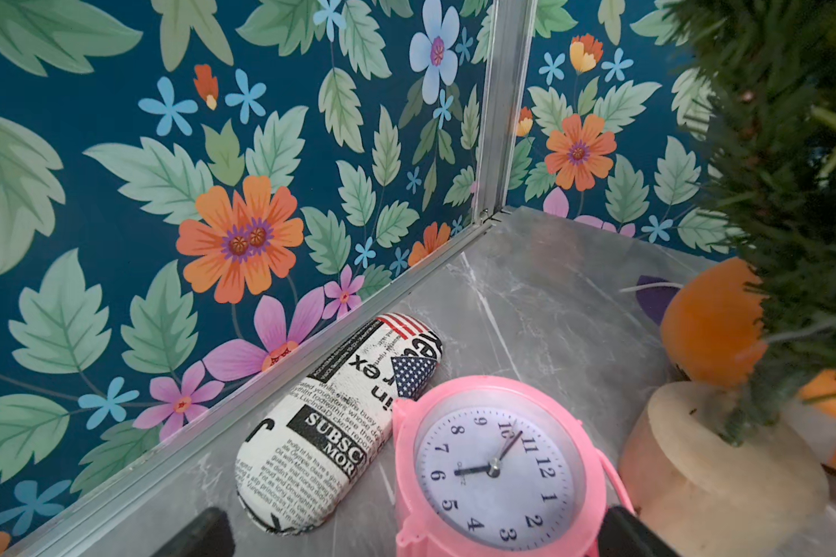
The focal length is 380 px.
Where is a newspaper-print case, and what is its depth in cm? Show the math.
Position in the image: (331, 428)
Endpoints: (294, 386), (377, 454)
Apparent span = √((377 - 294)² + (454 - 386)²) = 107 px
Real span ≈ 6.3 cm
Depth = focal length · real span / apparent span = 380 · 6.3 / 107 = 22.4 cm
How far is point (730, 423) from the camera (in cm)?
18.8
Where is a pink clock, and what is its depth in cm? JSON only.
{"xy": [498, 484], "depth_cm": 18.4}
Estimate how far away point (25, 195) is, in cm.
18.8
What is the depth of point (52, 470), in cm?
23.4
